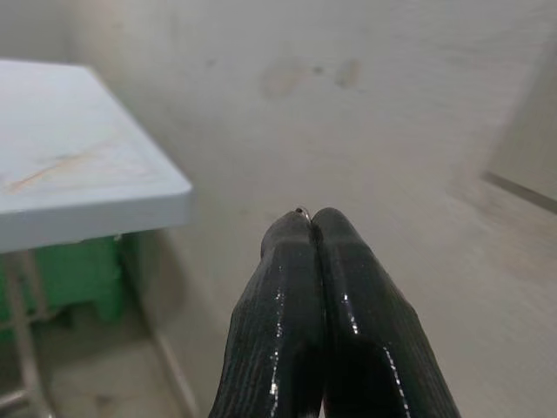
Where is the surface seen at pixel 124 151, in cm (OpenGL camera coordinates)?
(-19.8, 6.8, -44.8)

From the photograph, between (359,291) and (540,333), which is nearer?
(359,291)

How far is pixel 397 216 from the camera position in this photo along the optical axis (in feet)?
0.93

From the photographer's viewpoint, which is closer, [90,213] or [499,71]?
[499,71]

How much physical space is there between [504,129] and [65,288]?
1031 millimetres

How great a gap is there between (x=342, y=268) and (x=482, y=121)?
199 millimetres

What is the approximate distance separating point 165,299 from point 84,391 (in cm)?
29.7

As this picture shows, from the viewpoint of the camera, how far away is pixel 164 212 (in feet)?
1.18

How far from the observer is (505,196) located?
21.2 cm

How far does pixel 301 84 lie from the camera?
364 mm

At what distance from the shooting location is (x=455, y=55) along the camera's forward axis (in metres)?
0.23

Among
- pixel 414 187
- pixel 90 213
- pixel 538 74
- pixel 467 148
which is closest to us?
pixel 538 74

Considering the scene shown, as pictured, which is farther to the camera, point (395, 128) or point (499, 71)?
point (395, 128)

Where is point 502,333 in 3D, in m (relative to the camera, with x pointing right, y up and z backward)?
(0.143, -0.082, -0.225)

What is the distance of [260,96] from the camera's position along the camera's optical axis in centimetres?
42.9

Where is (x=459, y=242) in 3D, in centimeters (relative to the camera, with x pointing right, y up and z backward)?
(12.4, -2.6, -24.2)

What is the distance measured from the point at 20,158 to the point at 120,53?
2.170 ft

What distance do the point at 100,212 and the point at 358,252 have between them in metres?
0.31

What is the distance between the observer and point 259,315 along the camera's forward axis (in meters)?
0.06

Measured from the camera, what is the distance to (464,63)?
0.22m

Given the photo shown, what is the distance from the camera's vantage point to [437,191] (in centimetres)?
25.1

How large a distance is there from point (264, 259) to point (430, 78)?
22.4cm

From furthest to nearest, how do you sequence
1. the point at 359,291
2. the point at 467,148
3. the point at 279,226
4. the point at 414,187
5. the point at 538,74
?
the point at 414,187
the point at 467,148
the point at 538,74
the point at 279,226
the point at 359,291
